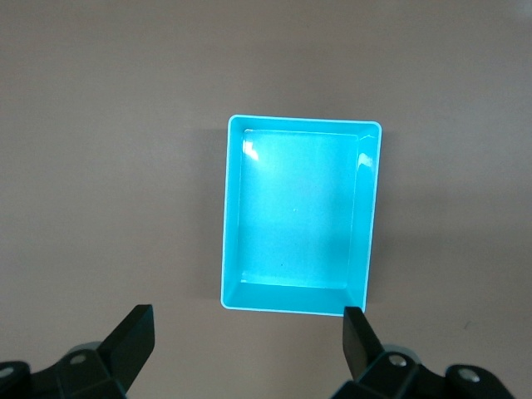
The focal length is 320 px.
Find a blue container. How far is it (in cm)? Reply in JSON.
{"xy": [302, 174], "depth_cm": 61.5}
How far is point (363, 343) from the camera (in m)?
0.12
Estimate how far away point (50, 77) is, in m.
0.61
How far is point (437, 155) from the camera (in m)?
0.60
